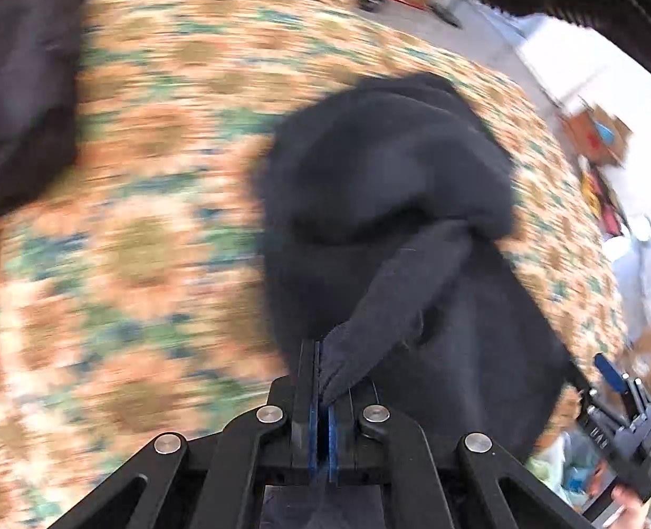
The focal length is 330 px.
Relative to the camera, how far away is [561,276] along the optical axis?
0.33 m

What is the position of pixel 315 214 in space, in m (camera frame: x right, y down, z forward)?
(-0.006, -0.032, 0.204)

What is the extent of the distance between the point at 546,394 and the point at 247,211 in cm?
32.3

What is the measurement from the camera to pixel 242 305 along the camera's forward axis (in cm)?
19.0

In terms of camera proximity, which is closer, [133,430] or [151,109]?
[133,430]

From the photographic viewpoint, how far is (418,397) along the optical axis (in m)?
0.19

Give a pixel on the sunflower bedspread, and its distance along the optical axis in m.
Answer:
[140,248], 0.177 m

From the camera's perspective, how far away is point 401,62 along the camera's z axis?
34.2 cm

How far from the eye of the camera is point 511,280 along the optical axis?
0.895 ft

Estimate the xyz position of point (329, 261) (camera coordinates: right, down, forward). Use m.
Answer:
(0.003, -0.002, 0.202)

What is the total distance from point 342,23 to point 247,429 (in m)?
0.45

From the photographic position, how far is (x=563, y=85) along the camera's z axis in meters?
2.23

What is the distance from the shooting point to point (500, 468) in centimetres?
5.2

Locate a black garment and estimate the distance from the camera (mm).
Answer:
(393,221), 220 mm

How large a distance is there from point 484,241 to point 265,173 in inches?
7.69

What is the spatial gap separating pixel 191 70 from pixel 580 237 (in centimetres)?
55.5

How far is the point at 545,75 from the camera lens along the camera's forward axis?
239.1cm

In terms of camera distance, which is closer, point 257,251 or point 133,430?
point 133,430
